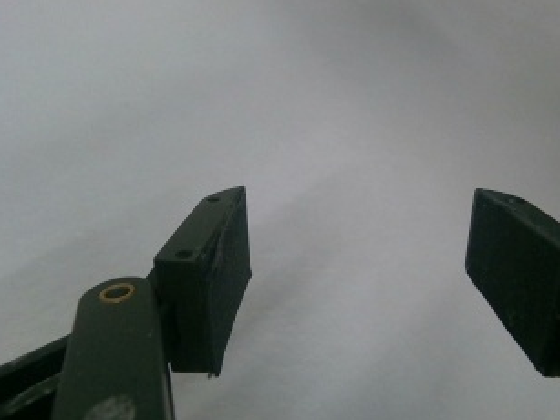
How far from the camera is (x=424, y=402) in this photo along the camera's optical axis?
0.460 ft

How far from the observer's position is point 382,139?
0.192 metres

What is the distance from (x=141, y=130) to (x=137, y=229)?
0.044 metres

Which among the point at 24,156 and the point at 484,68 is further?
the point at 484,68

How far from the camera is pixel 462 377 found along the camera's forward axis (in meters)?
0.147

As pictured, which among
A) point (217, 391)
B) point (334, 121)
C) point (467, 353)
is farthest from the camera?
point (334, 121)

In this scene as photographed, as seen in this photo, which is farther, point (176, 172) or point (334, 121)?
point (334, 121)

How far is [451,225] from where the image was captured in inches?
6.96

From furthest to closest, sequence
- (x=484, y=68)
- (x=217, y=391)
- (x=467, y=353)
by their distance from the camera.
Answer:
(x=484, y=68), (x=467, y=353), (x=217, y=391)

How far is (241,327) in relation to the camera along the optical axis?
140 mm

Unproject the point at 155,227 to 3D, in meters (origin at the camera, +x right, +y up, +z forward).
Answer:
(-0.045, -0.006, 0.151)

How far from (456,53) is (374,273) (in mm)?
161

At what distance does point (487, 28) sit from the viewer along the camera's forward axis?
25.5cm

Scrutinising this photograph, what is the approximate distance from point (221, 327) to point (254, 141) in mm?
110

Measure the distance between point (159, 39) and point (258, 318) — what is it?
13.7cm

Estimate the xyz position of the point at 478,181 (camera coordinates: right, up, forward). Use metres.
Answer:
(0.101, 0.014, 0.192)

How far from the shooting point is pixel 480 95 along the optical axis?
0.222m

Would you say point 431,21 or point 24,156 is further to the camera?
point 431,21

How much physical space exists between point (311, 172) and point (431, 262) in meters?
0.065

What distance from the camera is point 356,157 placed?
183mm

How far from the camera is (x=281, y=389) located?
0.134 m

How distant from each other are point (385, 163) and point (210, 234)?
0.418 feet

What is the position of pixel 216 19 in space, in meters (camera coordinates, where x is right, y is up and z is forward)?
(-0.032, 0.097, 0.205)
